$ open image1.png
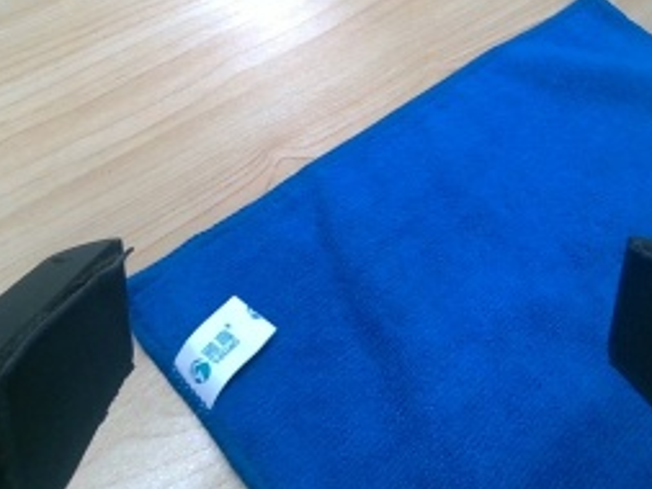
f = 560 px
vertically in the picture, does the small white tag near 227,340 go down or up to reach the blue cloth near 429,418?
down

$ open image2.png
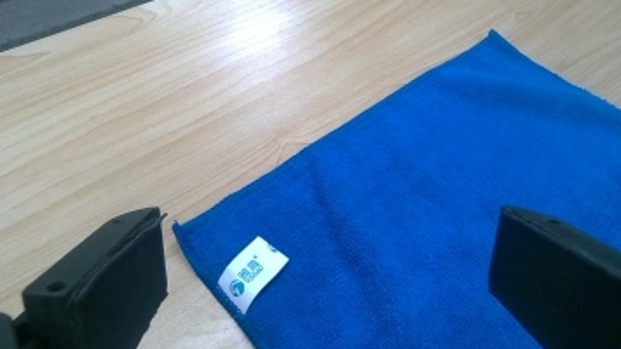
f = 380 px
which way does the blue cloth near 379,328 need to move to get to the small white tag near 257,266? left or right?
left

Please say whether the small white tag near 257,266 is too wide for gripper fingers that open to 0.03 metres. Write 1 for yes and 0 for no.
0

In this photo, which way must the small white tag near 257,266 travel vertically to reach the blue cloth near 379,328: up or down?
down

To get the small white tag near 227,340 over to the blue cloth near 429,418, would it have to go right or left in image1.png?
right

